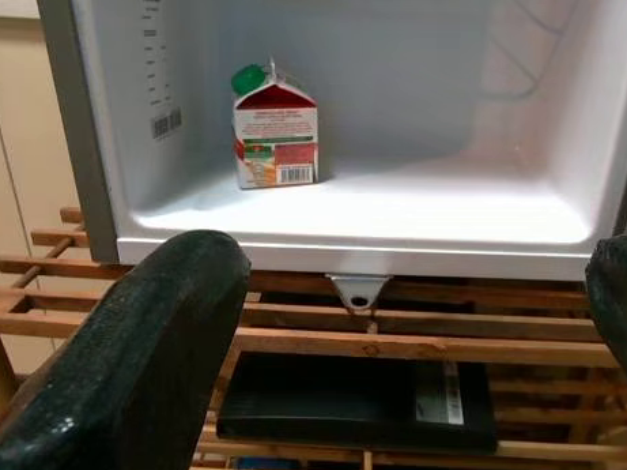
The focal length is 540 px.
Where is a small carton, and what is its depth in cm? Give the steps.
Pixel: (274, 113)
Endpoints: (271, 61), (279, 185)
Apparent size = √((279 - 271)² + (185 - 61)²) = 124 px
True size ≈ 10.5 cm
Depth = focal length · true size / apparent size = 540 · 10.5 / 124 = 45.7 cm
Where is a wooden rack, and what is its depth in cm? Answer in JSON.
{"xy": [528, 330], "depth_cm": 38.7}
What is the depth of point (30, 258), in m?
0.438
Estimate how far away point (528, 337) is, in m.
0.387
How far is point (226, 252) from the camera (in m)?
0.092
